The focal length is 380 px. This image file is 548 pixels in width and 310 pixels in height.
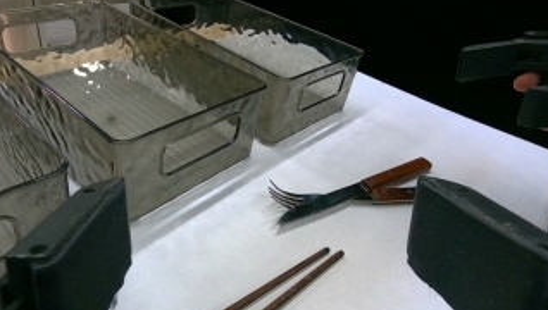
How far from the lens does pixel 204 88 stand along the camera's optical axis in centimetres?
38.0

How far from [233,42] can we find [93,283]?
1.780ft

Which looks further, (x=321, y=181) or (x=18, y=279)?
(x=321, y=181)

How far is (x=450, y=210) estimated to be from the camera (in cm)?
8.3

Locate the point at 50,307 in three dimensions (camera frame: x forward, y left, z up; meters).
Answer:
(0.059, 0.038, -0.026)

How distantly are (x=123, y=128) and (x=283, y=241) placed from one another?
0.644ft

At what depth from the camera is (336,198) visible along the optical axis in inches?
13.03

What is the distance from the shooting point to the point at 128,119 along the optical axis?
1.233 ft

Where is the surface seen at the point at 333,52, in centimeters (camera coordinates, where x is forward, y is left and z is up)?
(47.6, -7.2, 12.6)

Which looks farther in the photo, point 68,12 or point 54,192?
point 68,12

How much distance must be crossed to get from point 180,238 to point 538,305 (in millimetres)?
238

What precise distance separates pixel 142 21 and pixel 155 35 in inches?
1.03

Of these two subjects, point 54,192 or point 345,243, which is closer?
point 54,192

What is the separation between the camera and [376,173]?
392 mm

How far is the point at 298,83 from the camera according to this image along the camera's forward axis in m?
0.363

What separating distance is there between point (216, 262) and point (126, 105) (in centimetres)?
22.2

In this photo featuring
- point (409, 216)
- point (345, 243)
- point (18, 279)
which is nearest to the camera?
point (18, 279)

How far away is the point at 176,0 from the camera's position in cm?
51.5

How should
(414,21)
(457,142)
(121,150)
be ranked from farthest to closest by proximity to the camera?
(414,21) → (457,142) → (121,150)

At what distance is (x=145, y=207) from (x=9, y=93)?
0.173 metres

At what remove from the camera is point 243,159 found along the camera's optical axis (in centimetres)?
36.3

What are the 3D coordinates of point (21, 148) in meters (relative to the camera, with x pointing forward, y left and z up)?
(0.249, 0.178, 0.005)

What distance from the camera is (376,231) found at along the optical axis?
0.320m
